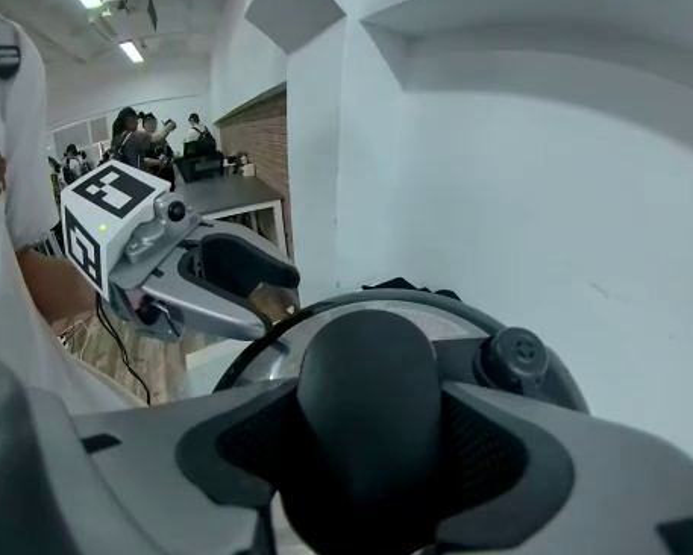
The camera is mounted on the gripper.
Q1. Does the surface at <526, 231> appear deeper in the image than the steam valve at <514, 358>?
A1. Yes

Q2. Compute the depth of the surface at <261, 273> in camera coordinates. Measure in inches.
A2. About 8.3 inches

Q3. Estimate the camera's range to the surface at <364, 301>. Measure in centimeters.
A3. About 17.5 centimeters

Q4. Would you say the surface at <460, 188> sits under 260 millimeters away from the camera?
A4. No

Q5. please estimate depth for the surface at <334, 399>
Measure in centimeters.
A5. About 9.6 centimeters

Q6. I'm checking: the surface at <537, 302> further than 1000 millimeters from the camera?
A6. No

